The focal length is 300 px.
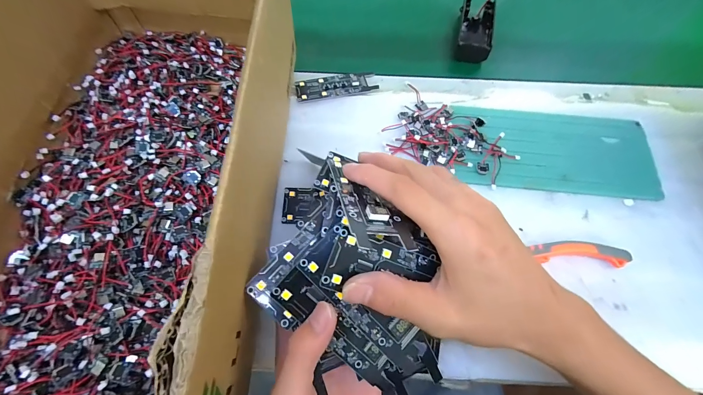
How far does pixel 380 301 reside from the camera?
16.6 centimetres

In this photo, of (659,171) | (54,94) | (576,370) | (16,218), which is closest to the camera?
(576,370)

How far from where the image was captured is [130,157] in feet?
0.86

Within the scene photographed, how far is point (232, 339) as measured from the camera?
0.17 m

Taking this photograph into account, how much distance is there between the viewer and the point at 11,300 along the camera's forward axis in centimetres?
22.7

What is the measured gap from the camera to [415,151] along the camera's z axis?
1.066 feet

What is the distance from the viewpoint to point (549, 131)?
13.36 inches

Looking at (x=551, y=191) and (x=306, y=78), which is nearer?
(x=551, y=191)

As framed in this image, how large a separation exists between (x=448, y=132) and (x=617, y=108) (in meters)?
0.22

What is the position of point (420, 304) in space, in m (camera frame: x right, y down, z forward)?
(0.038, 0.060, 0.166)

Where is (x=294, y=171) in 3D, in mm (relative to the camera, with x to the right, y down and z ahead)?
(-61, -28, 317)

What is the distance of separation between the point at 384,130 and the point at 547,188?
0.608 ft

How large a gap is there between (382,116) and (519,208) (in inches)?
6.98

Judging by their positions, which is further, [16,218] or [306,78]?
[306,78]

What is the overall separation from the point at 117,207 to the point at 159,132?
8.5 cm

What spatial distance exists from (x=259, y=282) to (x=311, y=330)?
0.146ft

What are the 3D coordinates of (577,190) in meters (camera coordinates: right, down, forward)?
(0.242, -0.008, 0.318)

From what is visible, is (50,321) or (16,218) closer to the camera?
(50,321)

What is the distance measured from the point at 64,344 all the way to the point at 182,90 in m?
0.24

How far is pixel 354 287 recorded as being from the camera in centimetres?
16.3

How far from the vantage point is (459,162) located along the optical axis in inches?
12.43

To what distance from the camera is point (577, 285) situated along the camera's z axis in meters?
0.28

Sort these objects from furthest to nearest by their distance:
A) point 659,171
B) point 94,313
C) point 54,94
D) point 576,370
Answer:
point 659,171 → point 54,94 → point 94,313 → point 576,370
